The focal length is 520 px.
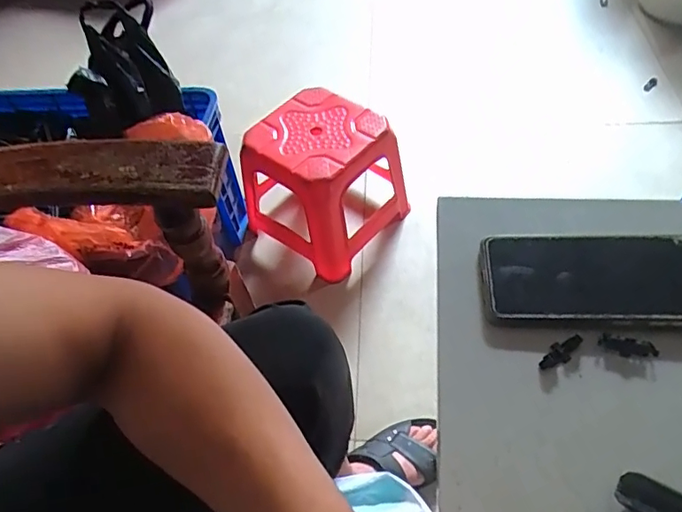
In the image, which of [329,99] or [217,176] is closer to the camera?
[217,176]

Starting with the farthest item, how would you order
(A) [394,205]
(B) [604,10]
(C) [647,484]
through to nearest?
(B) [604,10]
(A) [394,205]
(C) [647,484]

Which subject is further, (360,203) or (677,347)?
(360,203)

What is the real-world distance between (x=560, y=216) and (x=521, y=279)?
73 millimetres

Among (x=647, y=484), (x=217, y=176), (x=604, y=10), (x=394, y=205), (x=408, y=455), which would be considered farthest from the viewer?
(x=604, y=10)

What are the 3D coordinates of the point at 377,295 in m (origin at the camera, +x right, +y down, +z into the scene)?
(0.073, 0.078, 1.038)

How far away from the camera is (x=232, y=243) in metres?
1.178

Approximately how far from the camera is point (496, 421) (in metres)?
0.338

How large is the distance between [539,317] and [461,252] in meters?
0.081

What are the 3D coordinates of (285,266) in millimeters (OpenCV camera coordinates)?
(-116, 21, 1103)

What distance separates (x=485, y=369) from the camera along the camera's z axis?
359mm

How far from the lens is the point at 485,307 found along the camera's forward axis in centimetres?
37.8

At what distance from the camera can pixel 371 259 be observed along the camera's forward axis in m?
1.078

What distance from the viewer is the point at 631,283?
1.242ft

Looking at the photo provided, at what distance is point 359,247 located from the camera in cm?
104.7

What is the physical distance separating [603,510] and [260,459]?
196 millimetres

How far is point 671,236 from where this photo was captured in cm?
39.1

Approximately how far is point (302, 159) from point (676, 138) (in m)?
0.911

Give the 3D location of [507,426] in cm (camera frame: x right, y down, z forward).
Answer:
(10.7, 10.9, 33.4)

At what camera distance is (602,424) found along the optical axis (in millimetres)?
329

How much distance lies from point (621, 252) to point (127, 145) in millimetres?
501

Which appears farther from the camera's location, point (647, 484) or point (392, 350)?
point (392, 350)

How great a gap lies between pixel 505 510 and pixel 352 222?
0.746m
